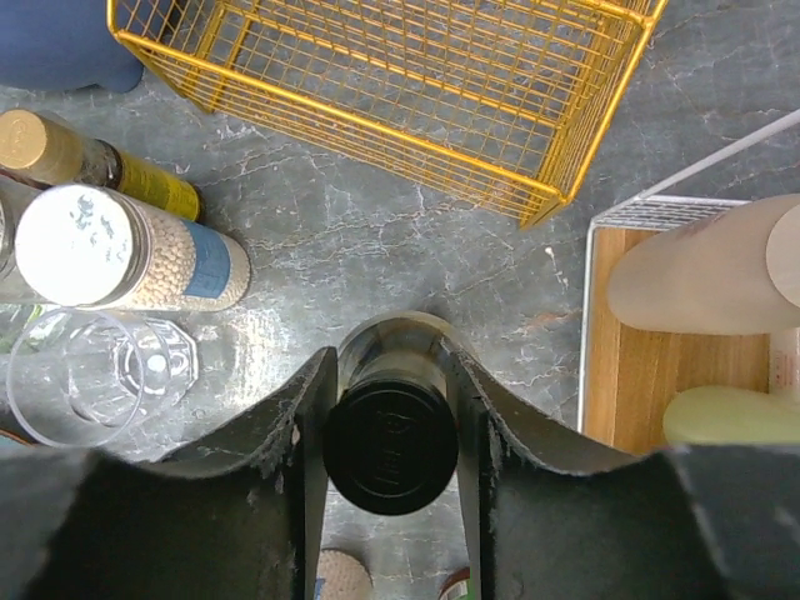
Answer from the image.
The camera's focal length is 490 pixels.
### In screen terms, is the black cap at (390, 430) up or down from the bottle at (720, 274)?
down

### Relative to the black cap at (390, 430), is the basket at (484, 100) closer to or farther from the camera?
farther

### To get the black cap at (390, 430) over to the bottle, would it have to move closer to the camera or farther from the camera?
farther

